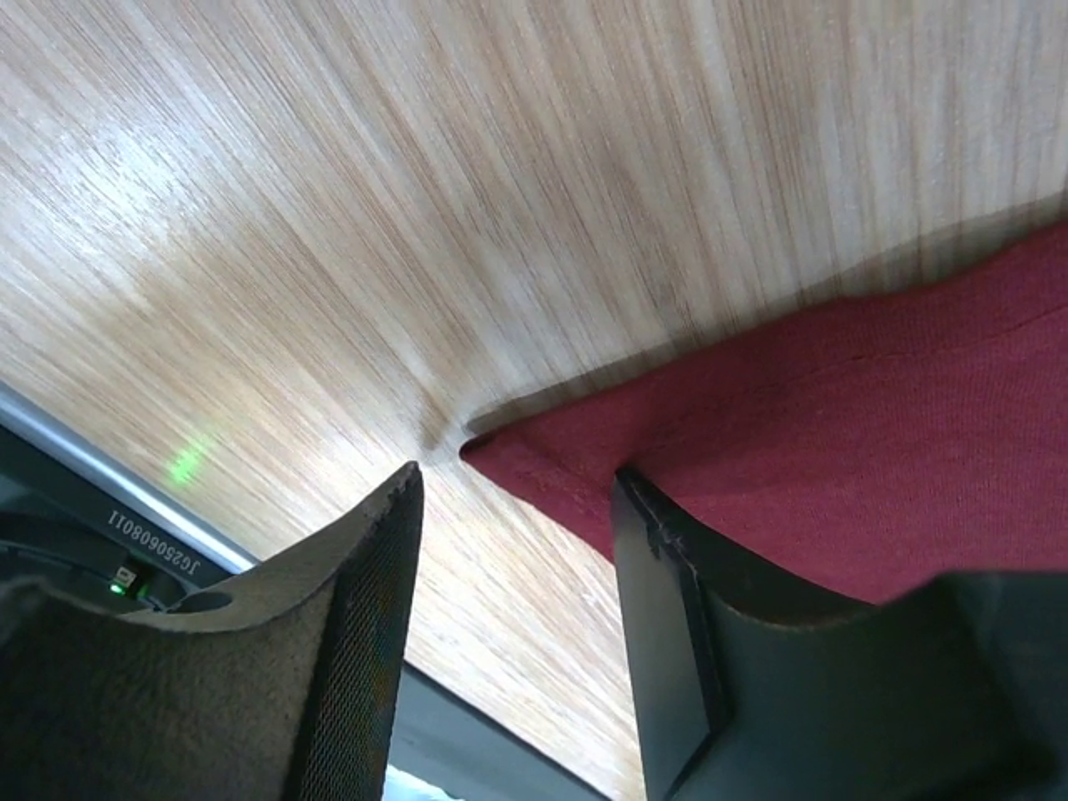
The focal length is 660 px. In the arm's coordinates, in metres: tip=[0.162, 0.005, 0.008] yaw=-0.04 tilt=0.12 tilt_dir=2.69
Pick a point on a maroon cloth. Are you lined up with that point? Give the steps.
Maroon cloth: pixel (870, 441)
Going straight down, the gripper lands at: (521, 478)
Offset right in the picture ≈ 0.068 m
Offset up in the picture ≈ 0.027 m
Picture right, in the arm's axes = (cos(yaw), sin(yaw)) = (cos(-0.04), sin(-0.04)) = (0.999, -0.040)
Picture up, in the arm's axes = (-sin(yaw), cos(yaw)) = (0.040, 0.999)
Move = offset right × picture right + offset up × picture up = 0.068 × (0.999, -0.040) + 0.027 × (0.040, 0.999) = (0.069, 0.024) m
New position = tip + move = (0.162, 0.005) + (0.069, 0.024) = (0.231, 0.029) m
Length of the move = √(0.069² + 0.024²) = 0.073 m
Lined up (within 0.02 m)? 0.073 ≥ 0.02, so no
